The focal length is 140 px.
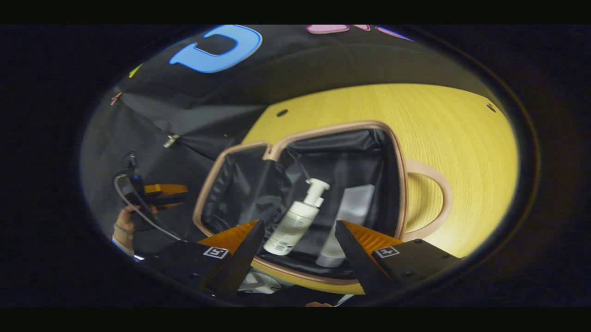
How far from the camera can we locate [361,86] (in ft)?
1.142

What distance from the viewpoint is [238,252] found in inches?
3.07

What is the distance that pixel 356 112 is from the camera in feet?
1.008

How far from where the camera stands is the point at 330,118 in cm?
34.4

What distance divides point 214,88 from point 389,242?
0.649 meters

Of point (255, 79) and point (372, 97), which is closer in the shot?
point (372, 97)

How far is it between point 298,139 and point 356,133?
0.117m

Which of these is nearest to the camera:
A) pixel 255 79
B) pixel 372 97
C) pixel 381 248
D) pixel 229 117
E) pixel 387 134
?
pixel 381 248

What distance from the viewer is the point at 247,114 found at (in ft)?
1.757

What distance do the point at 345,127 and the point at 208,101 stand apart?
524mm

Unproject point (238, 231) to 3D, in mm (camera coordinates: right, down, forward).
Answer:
(-54, 59, 116)

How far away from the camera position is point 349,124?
0.712 ft

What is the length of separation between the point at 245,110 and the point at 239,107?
0.040m

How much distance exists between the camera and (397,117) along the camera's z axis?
9.28 inches

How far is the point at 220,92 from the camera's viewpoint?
375 mm

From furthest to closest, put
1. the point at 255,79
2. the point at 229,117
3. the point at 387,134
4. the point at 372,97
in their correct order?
the point at 229,117, the point at 255,79, the point at 372,97, the point at 387,134

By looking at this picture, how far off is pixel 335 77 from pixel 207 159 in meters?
0.725

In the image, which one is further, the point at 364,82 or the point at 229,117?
the point at 229,117

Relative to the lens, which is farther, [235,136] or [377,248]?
[235,136]

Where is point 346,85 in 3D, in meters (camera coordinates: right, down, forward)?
(0.194, -0.405, 0.389)

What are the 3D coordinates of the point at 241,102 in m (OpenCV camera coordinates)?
(-0.228, -0.353, 0.464)

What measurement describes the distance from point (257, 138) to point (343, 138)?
1.151 ft

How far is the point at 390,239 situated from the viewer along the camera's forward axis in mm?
84
